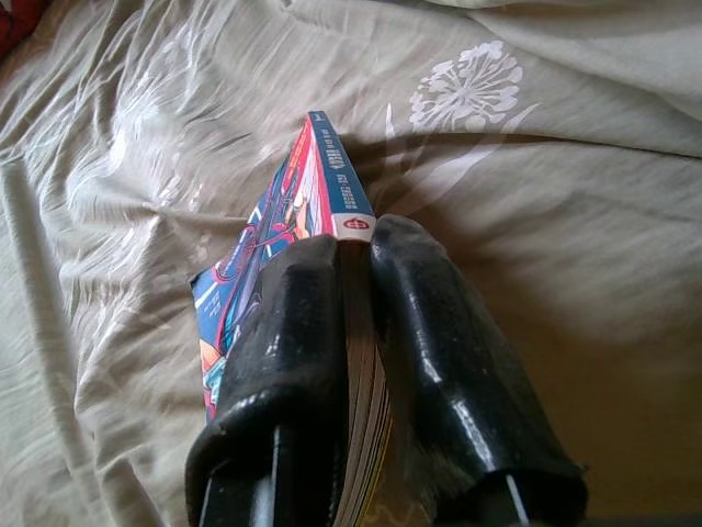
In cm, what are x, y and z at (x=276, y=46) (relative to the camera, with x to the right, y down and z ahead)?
(-6.4, -19.3, 39.8)

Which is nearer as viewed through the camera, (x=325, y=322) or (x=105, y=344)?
(x=325, y=322)

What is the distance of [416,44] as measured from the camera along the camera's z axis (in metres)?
0.276

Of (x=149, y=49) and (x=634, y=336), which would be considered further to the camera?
(x=149, y=49)

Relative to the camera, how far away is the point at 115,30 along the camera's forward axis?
61.1 centimetres

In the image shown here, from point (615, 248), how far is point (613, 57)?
75mm

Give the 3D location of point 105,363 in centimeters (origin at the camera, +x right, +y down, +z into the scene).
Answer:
(-18.9, 8.2, 34.4)

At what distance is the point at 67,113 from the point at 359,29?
53.0cm

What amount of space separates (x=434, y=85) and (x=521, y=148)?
0.249 feet

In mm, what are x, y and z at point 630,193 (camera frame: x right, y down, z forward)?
(120, -28, 184)

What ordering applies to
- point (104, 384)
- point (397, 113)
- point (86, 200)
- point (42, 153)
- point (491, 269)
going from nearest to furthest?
point (491, 269) < point (397, 113) < point (104, 384) < point (86, 200) < point (42, 153)

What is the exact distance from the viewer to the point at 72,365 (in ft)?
1.271

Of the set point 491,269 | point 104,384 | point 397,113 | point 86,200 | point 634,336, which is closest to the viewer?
point 634,336

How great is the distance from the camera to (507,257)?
20.2 centimetres

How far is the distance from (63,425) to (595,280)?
39.9 cm

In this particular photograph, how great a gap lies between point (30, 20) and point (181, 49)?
1.335 feet

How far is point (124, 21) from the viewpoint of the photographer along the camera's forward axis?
0.598 m

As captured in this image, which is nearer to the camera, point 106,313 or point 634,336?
point 634,336

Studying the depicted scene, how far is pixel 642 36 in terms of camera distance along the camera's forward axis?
0.151 m

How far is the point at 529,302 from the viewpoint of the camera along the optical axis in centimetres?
19.1

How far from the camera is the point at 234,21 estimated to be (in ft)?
1.508

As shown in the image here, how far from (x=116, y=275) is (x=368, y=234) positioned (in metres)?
0.363

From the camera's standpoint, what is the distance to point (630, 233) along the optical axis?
181 mm
